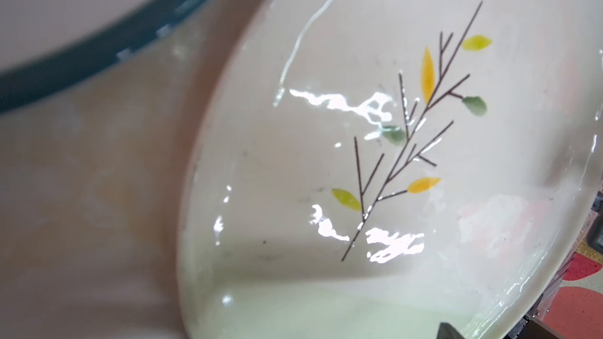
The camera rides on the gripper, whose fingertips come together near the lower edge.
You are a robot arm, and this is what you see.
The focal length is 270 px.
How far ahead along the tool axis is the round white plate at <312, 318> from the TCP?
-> 0.3 in
